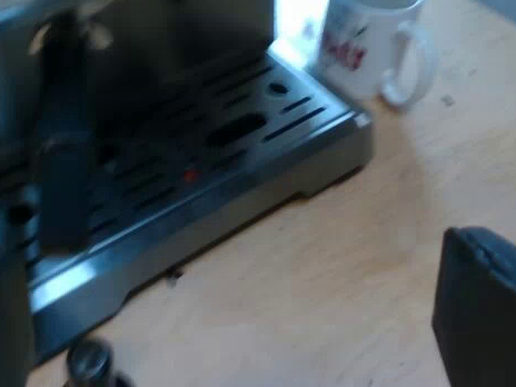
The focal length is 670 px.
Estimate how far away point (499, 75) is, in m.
0.658
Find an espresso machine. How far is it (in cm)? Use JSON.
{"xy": [77, 98], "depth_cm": 30.3}
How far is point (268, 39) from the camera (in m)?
0.585
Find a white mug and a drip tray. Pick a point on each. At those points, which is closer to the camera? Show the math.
White mug: pixel (361, 25), depth ≈ 56.6 cm
Drip tray: pixel (248, 137), depth ≈ 49.4 cm
Comparison: 49.4 < 56.6
Closer to the camera: drip tray
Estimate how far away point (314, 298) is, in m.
0.464
